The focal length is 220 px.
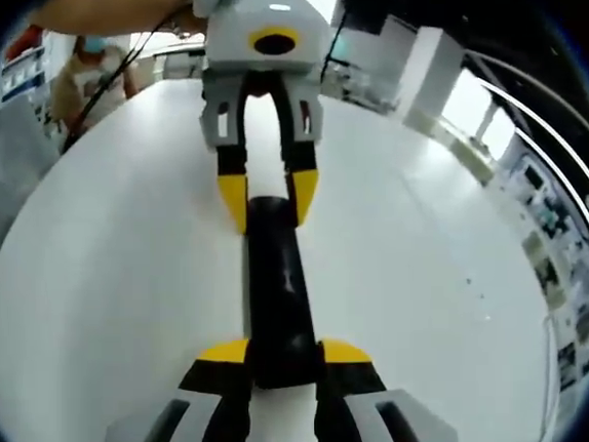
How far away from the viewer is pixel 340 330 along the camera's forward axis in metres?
0.14

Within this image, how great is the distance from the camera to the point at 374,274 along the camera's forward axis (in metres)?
0.19

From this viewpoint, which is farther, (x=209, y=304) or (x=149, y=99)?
(x=149, y=99)

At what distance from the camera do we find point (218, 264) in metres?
0.15

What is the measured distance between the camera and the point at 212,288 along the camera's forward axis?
141 mm

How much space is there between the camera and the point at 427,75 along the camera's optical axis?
2071mm

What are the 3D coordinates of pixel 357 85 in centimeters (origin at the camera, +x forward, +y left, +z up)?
(225.5, -80.3, 169.8)

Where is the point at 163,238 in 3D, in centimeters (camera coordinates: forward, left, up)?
(15.5, 10.7, -1.3)

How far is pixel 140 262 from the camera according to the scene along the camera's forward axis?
0.14 m

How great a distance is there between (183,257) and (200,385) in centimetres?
11.0

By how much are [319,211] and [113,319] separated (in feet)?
0.69

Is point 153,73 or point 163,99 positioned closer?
point 163,99

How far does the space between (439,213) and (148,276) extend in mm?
403

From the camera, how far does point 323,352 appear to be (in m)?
0.09

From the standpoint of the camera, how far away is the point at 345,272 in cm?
18.2

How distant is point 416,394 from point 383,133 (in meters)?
0.57

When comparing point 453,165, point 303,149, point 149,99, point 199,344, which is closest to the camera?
point 199,344

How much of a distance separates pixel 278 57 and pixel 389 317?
217mm

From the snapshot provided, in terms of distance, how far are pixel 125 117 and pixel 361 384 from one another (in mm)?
493

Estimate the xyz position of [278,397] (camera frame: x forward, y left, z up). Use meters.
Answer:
(0.102, 0.008, -0.109)

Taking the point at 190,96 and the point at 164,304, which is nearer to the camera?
the point at 164,304

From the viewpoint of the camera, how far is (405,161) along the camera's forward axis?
42.3 centimetres

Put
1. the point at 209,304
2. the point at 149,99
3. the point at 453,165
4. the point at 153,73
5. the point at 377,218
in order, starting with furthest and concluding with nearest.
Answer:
the point at 153,73, the point at 453,165, the point at 149,99, the point at 377,218, the point at 209,304
